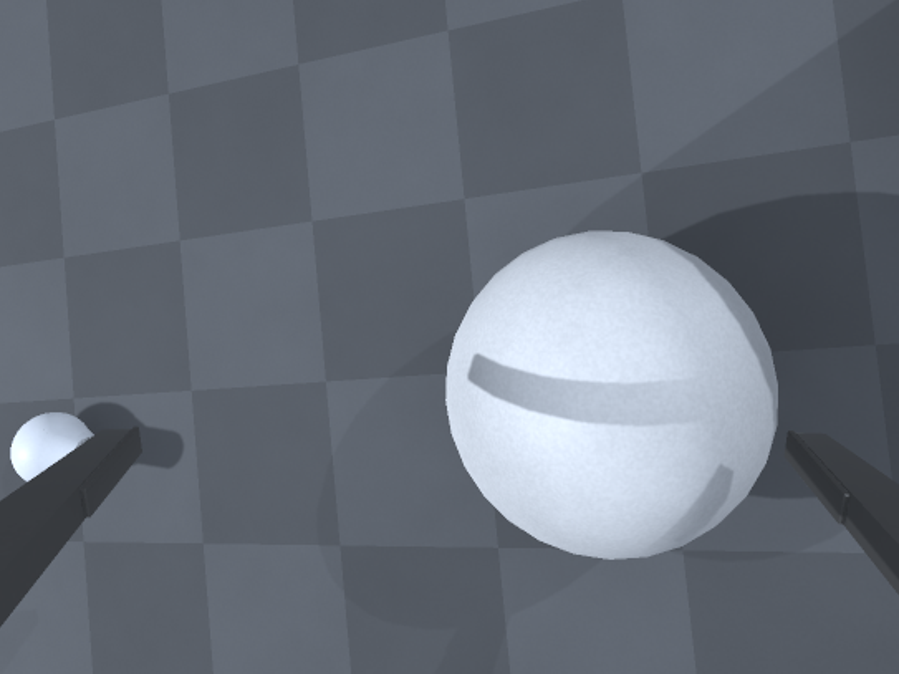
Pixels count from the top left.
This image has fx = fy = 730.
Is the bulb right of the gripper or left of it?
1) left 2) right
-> 1
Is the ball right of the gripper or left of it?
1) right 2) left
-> 1
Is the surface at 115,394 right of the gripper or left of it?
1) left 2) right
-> 1
